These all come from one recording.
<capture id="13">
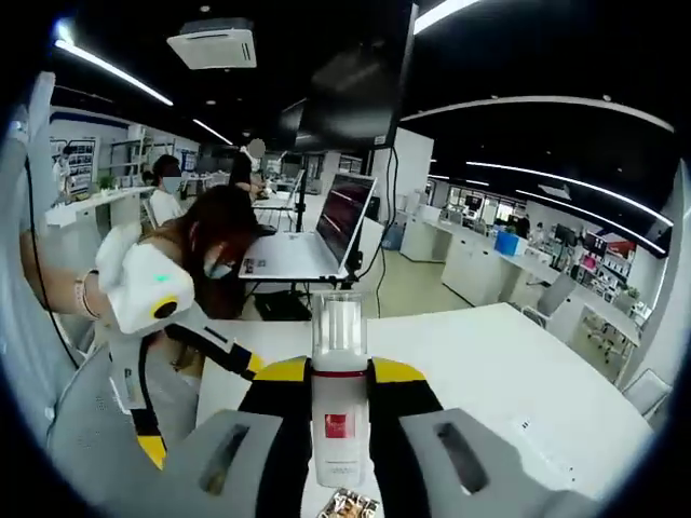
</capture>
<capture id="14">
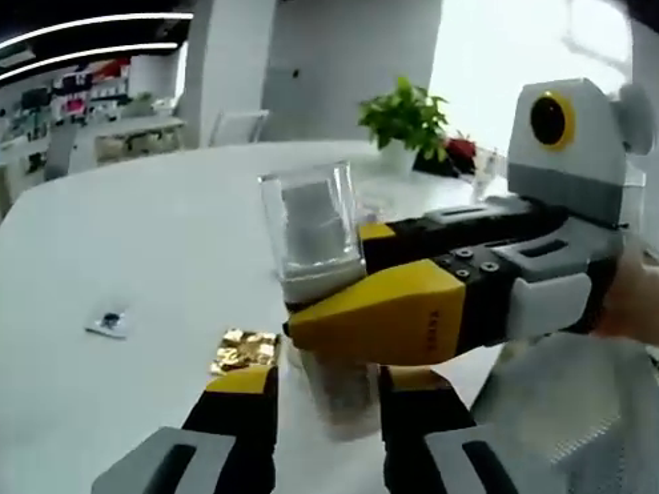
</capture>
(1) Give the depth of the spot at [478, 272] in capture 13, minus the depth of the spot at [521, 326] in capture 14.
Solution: 223 centimeters
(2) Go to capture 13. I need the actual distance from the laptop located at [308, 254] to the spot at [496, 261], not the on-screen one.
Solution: 226 centimeters
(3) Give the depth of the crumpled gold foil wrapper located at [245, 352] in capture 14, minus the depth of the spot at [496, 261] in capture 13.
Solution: -181 centimeters
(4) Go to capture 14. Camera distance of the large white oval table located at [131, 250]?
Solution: 37 centimeters
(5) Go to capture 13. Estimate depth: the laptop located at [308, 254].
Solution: 64 centimeters
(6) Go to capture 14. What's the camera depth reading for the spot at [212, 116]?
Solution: 230 centimeters
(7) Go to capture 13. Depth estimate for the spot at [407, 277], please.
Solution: 292 centimeters
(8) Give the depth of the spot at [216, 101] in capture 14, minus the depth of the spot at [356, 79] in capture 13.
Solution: 185 centimeters
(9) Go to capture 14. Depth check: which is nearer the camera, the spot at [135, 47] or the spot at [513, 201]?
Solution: the spot at [513, 201]
